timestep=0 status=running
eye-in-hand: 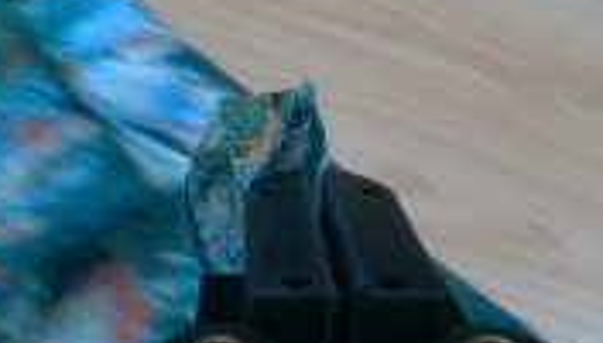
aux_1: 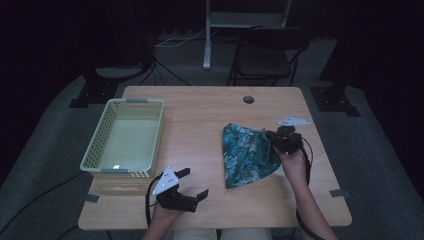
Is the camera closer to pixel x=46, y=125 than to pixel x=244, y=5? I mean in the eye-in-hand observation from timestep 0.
Yes
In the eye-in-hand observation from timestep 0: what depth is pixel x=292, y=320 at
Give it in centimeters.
Around 7.9 cm
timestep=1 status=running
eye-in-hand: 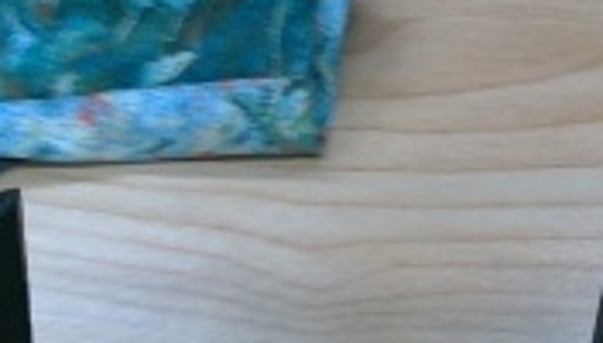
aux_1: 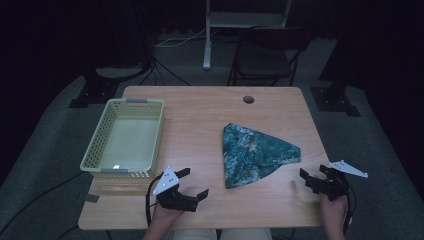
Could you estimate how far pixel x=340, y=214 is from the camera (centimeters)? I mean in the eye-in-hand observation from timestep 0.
Around 10.0 cm
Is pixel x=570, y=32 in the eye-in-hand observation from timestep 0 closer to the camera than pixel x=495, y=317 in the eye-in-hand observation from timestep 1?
No
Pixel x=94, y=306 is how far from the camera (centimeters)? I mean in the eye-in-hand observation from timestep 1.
Around 13.4 cm
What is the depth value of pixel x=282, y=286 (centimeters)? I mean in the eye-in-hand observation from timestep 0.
Around 8.0 cm
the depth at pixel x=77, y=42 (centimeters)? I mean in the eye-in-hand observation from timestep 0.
Around 19.3 cm
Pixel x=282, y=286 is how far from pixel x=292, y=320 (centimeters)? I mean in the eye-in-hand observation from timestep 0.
Around 0.4 cm
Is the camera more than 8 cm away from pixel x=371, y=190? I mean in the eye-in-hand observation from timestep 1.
Yes
